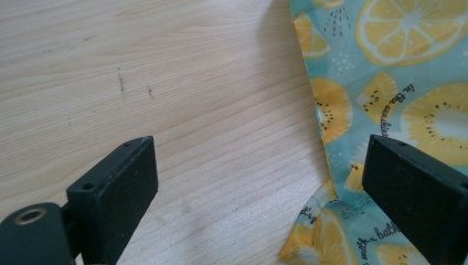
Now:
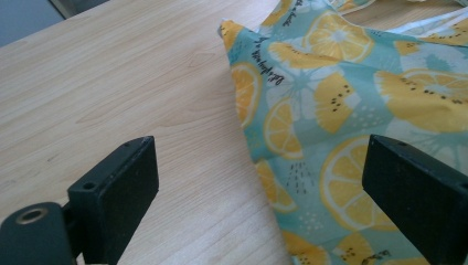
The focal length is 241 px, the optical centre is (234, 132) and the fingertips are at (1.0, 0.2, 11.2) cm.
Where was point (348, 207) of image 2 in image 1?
[381, 44]
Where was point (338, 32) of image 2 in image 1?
out of view
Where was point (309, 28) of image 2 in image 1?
out of view
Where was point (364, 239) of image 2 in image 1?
[391, 77]
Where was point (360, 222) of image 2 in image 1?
[390, 56]
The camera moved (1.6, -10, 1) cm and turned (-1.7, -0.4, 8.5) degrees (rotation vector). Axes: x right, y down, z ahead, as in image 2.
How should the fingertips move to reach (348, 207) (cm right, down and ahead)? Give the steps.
Match in image 1: (381, 44)
Lens distortion: small
Corrected for the turn = (381, 44) rotated by (1.7, 0.4, -8.5) degrees = (370, 14)
Parallax in y = 14 - 207 = -193 px
Pixels from centre = 14 - 132 = -118 px
Depth = (focal length · move down - pixels from centre · move ahead) / parallax = (241 · (-10) - (-118) · 1) / (-193) = (-2410 - (-118)) / (-193) = -2292 / (-193) = 11.9 cm
Right of the camera = (x - centre x) · depth / focal length = (348 - 234) · 11.9 / 241 = 5.6 cm
Down from the camera = (y - centre y) · depth / focal length = (207 - 132) · 11.9 / 241 = 3.7 cm
From the fingertips = (right, down, depth) - fingertips = (5.6, 3.7, 11.9) - (1.0, 0.2, 11.2) = (4.6, 3.5, 0.7) cm
Is that point where the fingertips would close? no
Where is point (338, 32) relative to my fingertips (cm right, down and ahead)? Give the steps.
Match in image 1: out of view, so can't triangulate
Depth ≈ 18.8 cm
Right of the camera = (x - centre x) · depth / focal length = (338 - 234) · 18.8 / 241 = 8.1 cm
Down from the camera = (y - centre y) · depth / focal length = (32 - 132) · 18.8 / 241 = -7.8 cm
From the fingertips = (right, down, depth) - fingertips = (8.1, -7.8, 18.8) - (1.0, 0.2, 11.2) = (7.1, -8.0, 7.6) cm
Is that point where the fingertips would close? no
